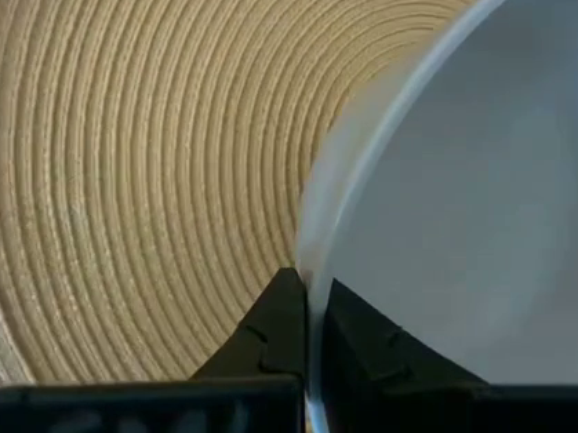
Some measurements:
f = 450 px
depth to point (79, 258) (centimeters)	15
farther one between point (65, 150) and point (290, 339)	point (65, 150)
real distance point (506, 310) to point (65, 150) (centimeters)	16
